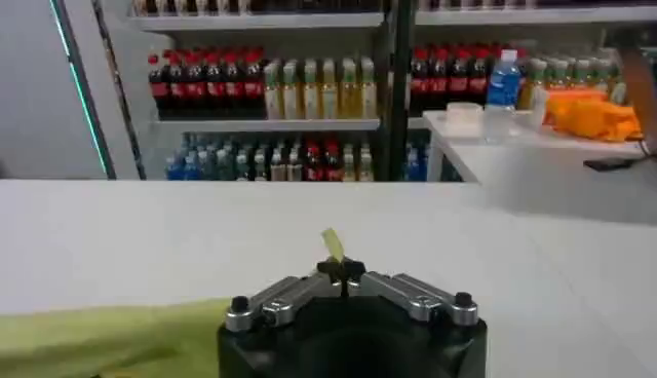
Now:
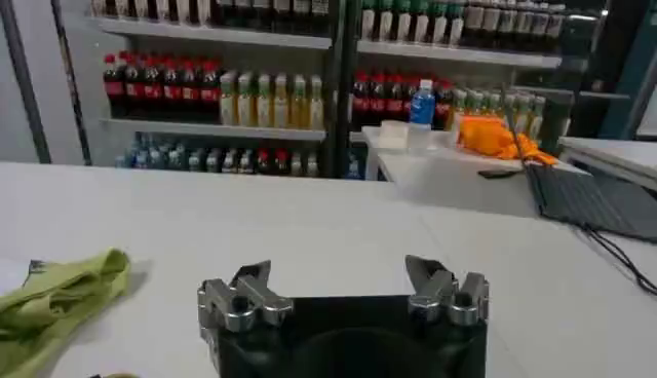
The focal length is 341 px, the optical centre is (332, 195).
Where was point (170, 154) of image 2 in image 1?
[218, 153]
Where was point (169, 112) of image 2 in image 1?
[215, 110]
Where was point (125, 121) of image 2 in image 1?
[173, 122]
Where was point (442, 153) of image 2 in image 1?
[527, 139]
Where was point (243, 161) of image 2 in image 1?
[292, 157]
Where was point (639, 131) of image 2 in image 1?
out of view
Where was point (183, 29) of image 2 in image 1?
[222, 19]
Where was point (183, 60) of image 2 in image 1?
[225, 53]
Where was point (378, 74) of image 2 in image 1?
[438, 49]
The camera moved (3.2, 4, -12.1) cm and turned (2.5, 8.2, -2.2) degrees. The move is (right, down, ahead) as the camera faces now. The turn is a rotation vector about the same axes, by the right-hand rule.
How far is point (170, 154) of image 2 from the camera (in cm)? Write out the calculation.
Match in image 1: (218, 153)
Lens distortion: small
Without the rotation = (218, 153) rotated by (-2.5, -8.2, 2.2) degrees = (163, 160)
Parallax in x = 163 - 170 = -7 px, too small to triangulate
Estimated depth ≈ 141.7 cm
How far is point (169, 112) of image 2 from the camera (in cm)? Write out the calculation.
Match in image 1: (215, 110)
Lens distortion: small
Without the rotation = (215, 110) rotated by (-2.5, -8.2, 2.2) degrees = (162, 115)
Parallax in x = 162 - 169 = -7 px, too small to triangulate
Estimated depth ≈ 137.6 cm
